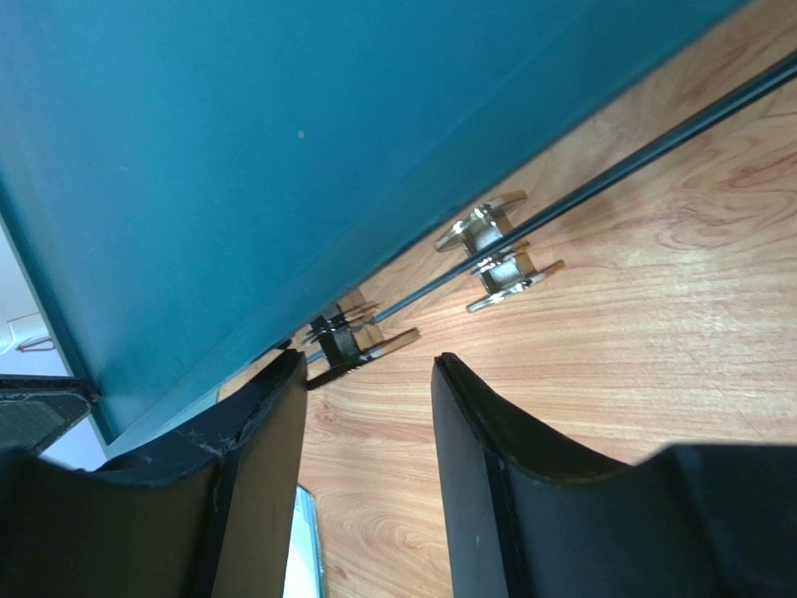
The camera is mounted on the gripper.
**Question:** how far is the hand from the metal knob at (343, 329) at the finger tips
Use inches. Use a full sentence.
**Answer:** Measured at the fingertips, my distance to the metal knob at (343, 329) is 0.7 in.

